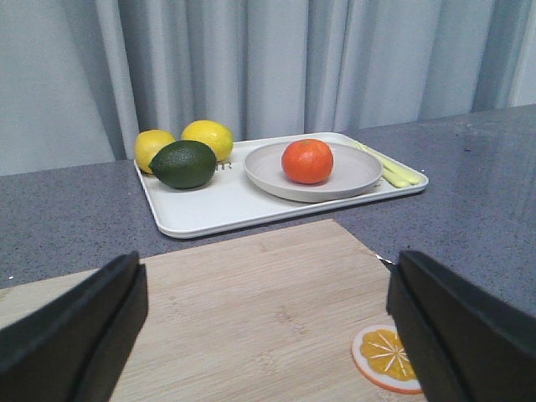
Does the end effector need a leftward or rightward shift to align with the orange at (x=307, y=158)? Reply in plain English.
Relative to the end effector, the orange at (x=307, y=158) falls on the right.
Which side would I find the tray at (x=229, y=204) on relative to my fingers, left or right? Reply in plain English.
Relative to my fingers, the tray at (x=229, y=204) is on my left.
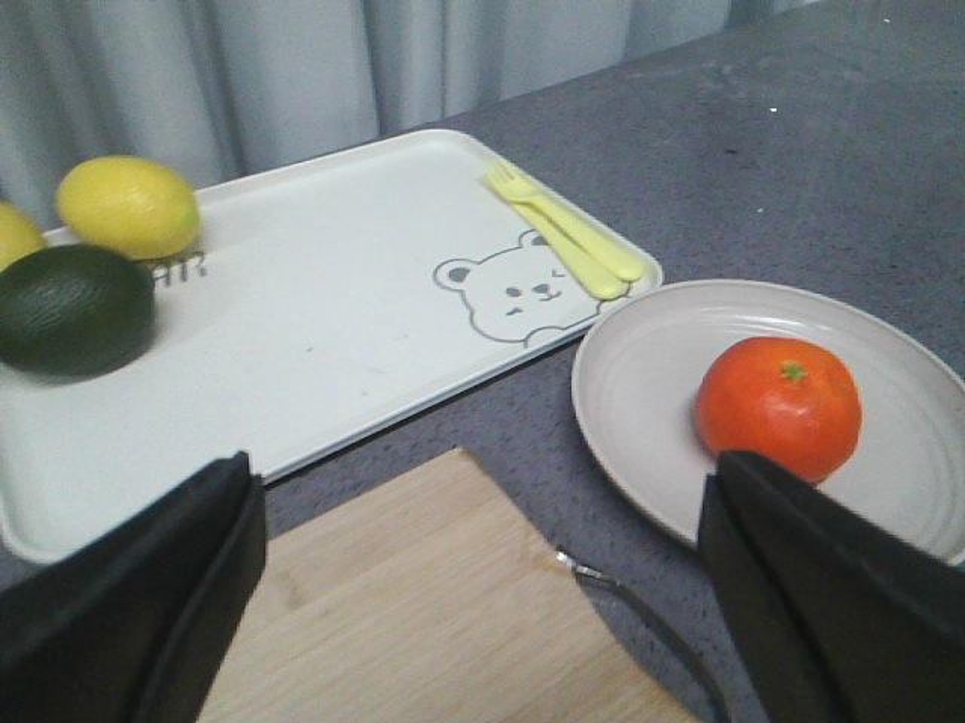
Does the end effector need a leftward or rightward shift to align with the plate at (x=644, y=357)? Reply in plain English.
Relative to the end effector, the plate at (x=644, y=357) falls on the right.
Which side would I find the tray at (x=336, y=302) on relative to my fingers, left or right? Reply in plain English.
Relative to my fingers, the tray at (x=336, y=302) is on my left.
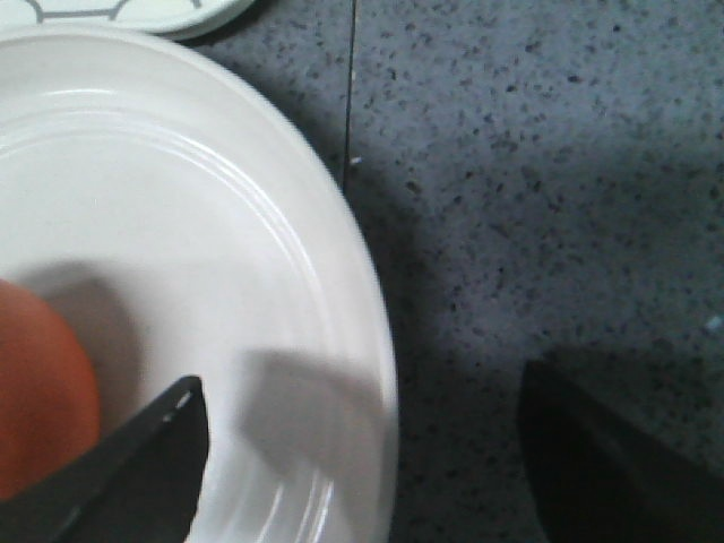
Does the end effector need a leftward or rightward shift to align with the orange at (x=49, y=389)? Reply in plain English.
Relative to the end effector, the orange at (x=49, y=389) falls on the left.
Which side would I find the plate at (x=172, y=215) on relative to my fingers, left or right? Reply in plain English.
Relative to my fingers, the plate at (x=172, y=215) is on my left.
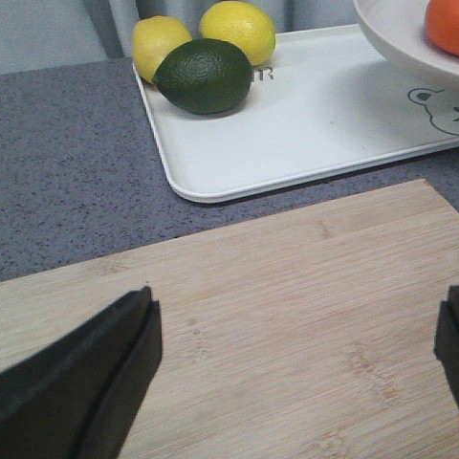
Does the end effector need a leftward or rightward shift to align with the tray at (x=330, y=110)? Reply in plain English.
Relative to the end effector, the tray at (x=330, y=110) falls on the right.
